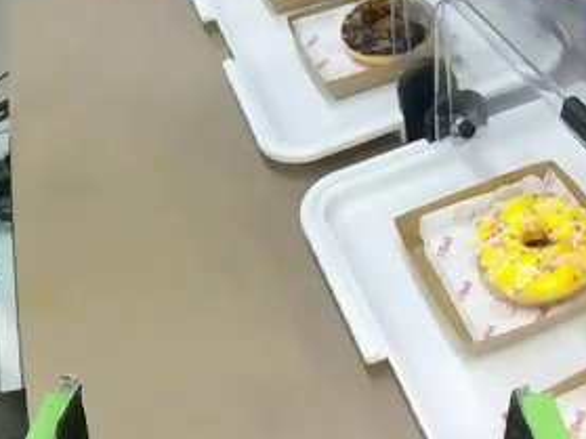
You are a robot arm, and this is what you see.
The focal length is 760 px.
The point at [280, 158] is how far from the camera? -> 66.1 centimetres
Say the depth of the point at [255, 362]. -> 55.7 centimetres
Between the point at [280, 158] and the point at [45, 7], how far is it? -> 53.2 centimetres
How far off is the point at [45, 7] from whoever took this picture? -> 99.6 centimetres
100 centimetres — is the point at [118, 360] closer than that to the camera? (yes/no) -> Yes
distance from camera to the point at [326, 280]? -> 59.3 centimetres
